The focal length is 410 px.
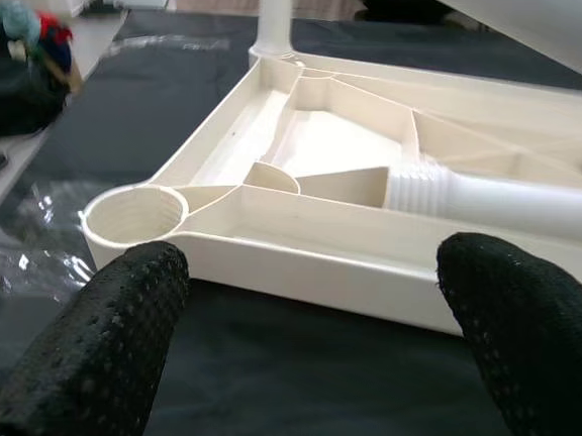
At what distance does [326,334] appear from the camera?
19.1 cm

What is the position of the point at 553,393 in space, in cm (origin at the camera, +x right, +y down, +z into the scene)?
(4.0, 2.7, 6.4)

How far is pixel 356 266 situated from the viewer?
173 millimetres

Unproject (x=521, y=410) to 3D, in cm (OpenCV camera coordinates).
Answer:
(3.9, 3.3, 7.1)

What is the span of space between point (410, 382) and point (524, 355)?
0.377 ft

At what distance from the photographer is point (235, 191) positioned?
7.96 inches

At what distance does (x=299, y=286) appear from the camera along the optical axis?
186mm

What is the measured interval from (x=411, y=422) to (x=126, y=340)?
132mm

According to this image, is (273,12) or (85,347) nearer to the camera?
(85,347)

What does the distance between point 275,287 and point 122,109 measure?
285mm

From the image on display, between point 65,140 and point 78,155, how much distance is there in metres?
0.032

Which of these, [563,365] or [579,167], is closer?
[563,365]

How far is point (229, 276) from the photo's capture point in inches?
7.50

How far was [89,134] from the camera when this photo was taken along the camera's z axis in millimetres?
342

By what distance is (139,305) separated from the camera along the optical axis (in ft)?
0.240

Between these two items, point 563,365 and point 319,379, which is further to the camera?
point 319,379

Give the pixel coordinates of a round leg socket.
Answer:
(135, 214)

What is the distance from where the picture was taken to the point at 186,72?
0.491m
